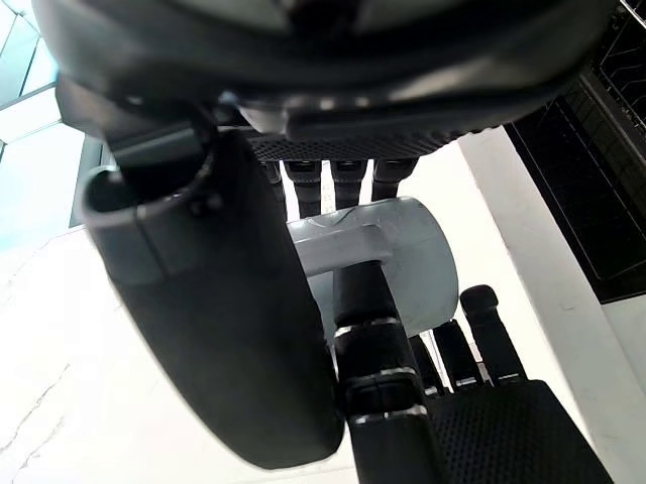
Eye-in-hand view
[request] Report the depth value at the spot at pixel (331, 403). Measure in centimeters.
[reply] 8.1 centimeters.
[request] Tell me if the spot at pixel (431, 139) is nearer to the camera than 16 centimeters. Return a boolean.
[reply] True
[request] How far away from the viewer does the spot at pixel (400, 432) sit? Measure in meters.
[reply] 0.081 meters.
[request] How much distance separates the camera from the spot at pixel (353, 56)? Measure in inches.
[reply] 1.7 inches.
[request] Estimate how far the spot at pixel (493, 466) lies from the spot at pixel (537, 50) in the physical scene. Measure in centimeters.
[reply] 13.9 centimeters.
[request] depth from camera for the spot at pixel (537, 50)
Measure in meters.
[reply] 0.048 meters.
